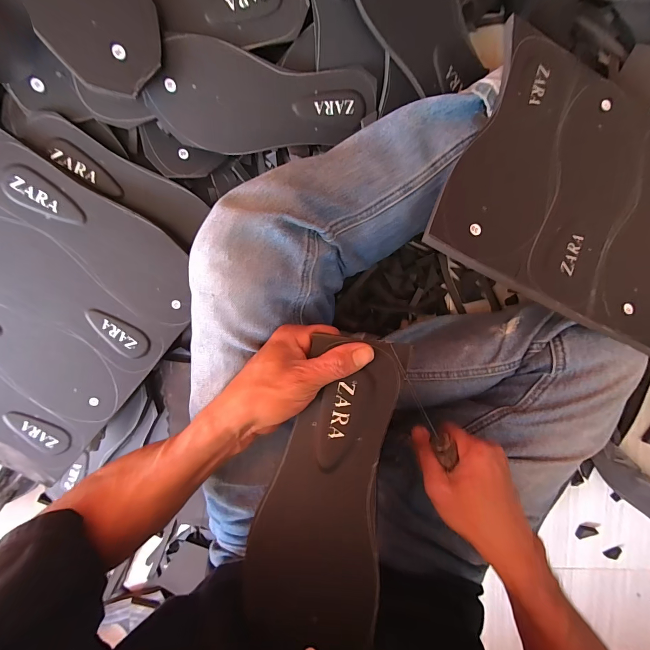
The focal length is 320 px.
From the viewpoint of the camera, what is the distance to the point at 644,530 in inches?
18.60

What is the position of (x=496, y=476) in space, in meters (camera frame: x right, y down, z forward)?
(0.142, 0.125, 0.266)

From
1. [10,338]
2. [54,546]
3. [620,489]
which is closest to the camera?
[54,546]

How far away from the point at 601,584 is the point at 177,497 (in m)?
0.648

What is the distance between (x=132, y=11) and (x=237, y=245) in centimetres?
25.8

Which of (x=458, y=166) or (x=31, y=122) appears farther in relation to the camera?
(x=31, y=122)

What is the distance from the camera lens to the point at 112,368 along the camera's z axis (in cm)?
41.1

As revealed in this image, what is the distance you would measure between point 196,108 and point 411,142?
23.4 cm

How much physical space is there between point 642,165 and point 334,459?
17.15 inches

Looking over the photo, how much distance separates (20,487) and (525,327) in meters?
0.715

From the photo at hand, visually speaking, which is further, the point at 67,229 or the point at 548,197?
the point at 67,229

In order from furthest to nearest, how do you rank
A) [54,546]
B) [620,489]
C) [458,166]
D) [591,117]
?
[620,489], [591,117], [458,166], [54,546]

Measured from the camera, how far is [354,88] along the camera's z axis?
362 millimetres

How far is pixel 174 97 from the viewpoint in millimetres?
341

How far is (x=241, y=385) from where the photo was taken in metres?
0.233

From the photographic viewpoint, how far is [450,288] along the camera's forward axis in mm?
443

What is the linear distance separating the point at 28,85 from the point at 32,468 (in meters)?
0.447

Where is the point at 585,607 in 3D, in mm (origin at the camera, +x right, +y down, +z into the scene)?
(404, 438, 499)

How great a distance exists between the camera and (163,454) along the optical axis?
0.246 meters

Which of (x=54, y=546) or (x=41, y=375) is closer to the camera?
(x=54, y=546)

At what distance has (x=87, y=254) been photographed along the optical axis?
14.71 inches

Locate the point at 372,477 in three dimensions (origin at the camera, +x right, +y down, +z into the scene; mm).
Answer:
(36, 114, 239)

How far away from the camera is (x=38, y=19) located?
11.30 inches
